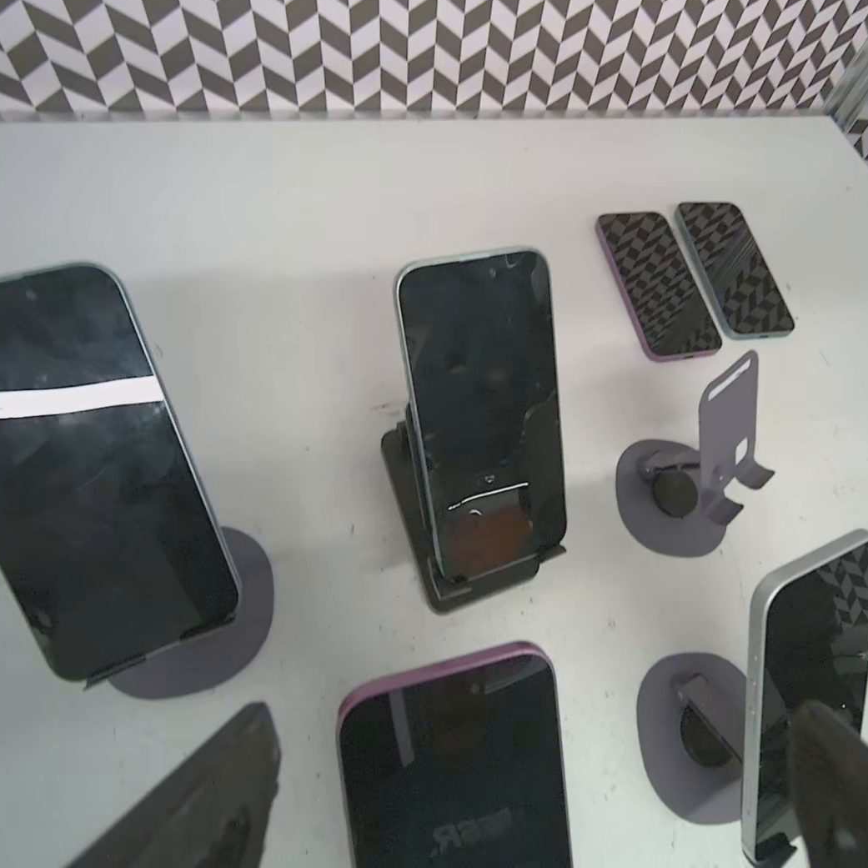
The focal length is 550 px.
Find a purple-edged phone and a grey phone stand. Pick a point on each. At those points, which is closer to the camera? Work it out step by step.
Purple-edged phone: at (451, 758), depth: about 18.7 cm
Grey phone stand: at (679, 511), depth: about 38.6 cm
Depths: 18.7 < 38.6
Answer: purple-edged phone
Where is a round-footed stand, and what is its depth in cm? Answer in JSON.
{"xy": [212, 657], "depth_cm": 29.2}
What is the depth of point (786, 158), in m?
0.639
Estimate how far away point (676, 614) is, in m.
0.360
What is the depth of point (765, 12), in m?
0.586
